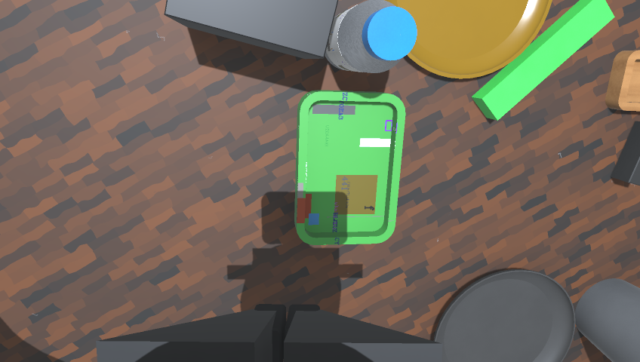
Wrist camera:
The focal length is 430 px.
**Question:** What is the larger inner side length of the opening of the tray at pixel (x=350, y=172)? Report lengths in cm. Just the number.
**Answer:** 12

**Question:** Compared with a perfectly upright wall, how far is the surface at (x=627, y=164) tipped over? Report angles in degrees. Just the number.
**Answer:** 0

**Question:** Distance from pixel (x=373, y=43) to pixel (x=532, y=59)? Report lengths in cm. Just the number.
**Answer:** 19

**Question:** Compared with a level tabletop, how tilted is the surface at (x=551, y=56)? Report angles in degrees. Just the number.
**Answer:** 0

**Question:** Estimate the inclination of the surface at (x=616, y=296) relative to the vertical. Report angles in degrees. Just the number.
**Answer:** 3

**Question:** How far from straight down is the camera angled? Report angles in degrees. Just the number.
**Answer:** 18

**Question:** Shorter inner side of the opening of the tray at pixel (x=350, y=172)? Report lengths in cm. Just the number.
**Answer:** 8

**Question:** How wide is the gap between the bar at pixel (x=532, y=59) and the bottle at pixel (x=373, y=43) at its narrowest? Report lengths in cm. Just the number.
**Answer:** 10

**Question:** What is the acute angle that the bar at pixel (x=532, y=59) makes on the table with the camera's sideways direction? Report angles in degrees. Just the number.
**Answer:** 42

